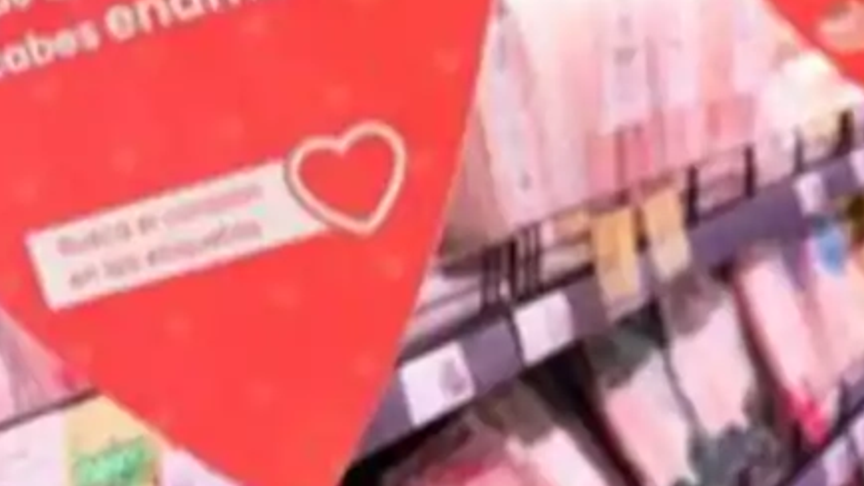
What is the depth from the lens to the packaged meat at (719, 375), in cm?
301.8
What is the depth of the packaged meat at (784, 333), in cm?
324.8
